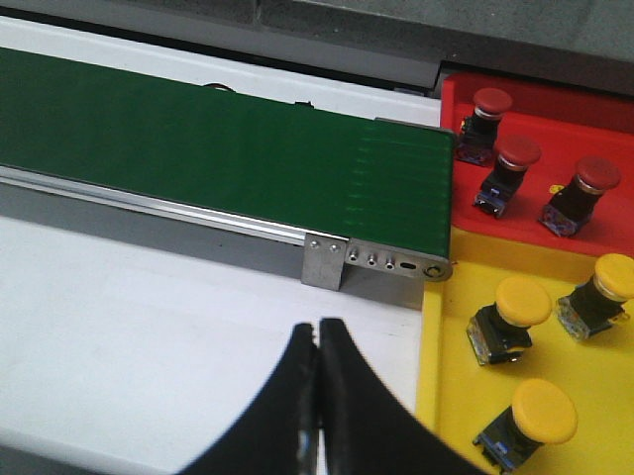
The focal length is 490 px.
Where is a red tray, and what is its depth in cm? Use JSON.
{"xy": [573, 124], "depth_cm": 58.9}
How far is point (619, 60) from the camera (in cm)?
51.6
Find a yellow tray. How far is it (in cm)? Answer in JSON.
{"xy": [463, 393], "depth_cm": 36.8}
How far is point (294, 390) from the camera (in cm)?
8.2
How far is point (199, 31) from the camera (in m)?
0.62
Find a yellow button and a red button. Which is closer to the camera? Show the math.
Yellow button: pixel (545, 413), depth ~ 28.7 cm
Red button: pixel (597, 172), depth ~ 42.0 cm
Comparison: 28.7 < 42.0
Answer: yellow button
